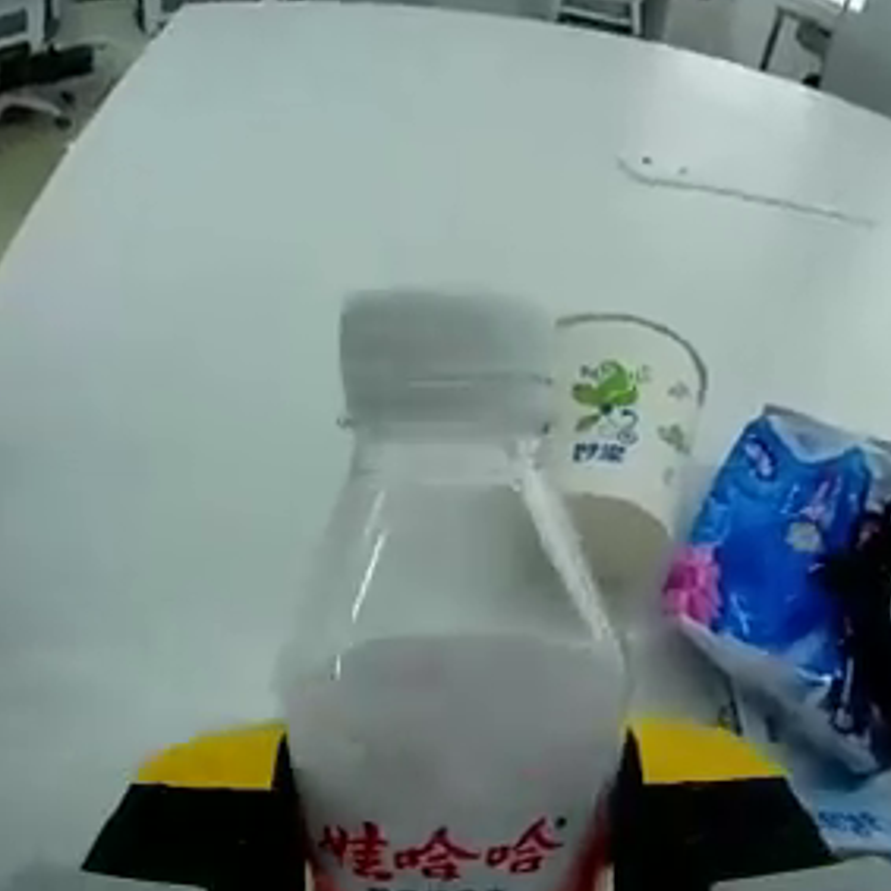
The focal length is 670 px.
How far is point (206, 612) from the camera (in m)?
0.20
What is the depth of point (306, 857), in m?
0.09
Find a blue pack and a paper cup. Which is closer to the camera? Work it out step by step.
Blue pack: at (801, 480), depth: about 26.0 cm
Paper cup: at (624, 369), depth: about 22.7 cm
Compare the depths: 22.7 < 26.0
Answer: paper cup
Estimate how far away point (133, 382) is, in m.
0.27
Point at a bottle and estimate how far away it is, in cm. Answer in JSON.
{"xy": [451, 669], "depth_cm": 7.8}
